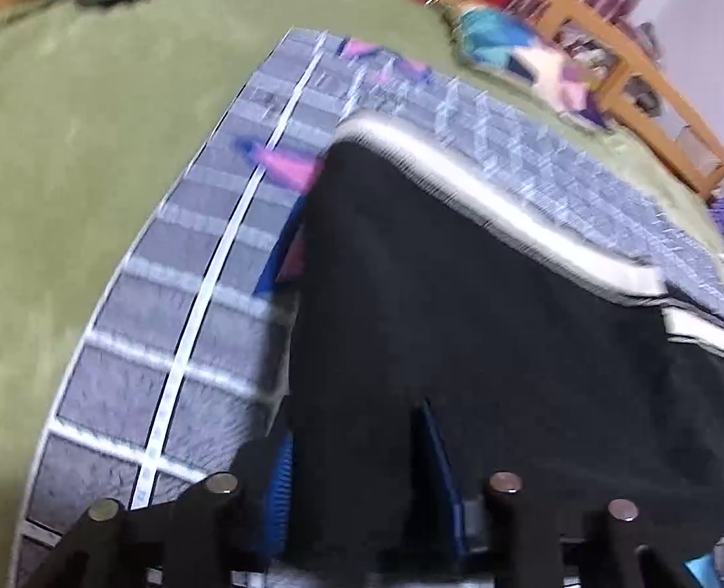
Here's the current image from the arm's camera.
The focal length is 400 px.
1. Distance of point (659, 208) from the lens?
~60.5cm.
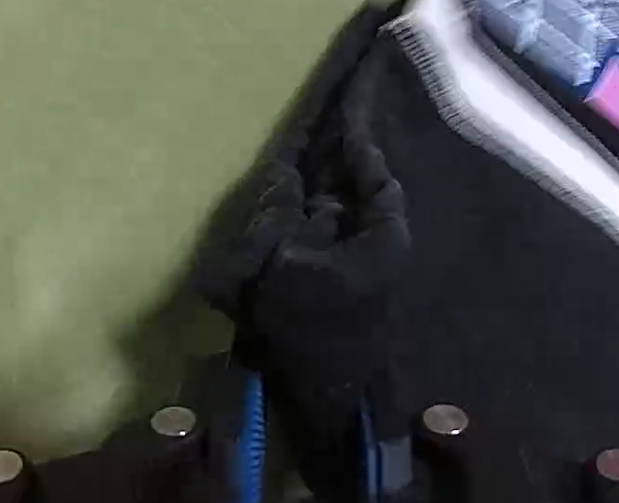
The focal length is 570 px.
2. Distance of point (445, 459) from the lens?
~7.7cm.
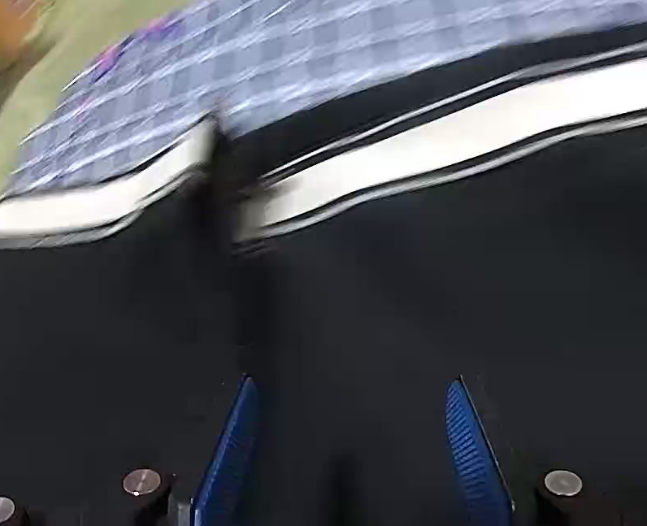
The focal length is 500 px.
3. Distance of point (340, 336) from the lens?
~19.1cm.
